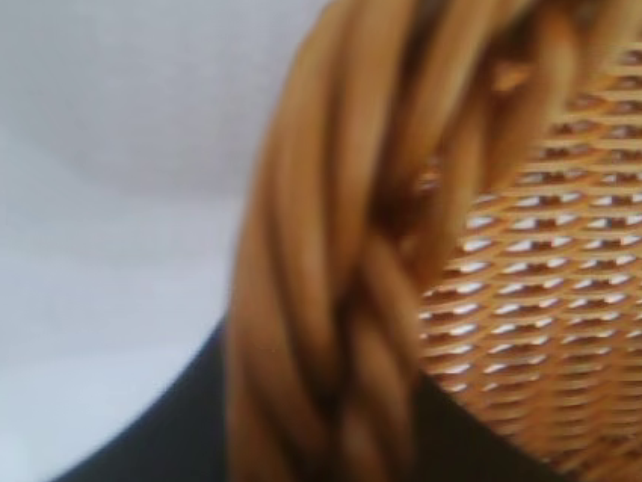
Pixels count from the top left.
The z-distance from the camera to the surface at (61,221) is 8.3 inches.
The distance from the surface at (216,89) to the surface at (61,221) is 2.2 inches.
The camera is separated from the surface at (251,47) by 8.1 inches.
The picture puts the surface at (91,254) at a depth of 8.6 inches.
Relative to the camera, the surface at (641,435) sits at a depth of 8.4 inches.
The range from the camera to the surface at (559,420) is 8.0 inches.
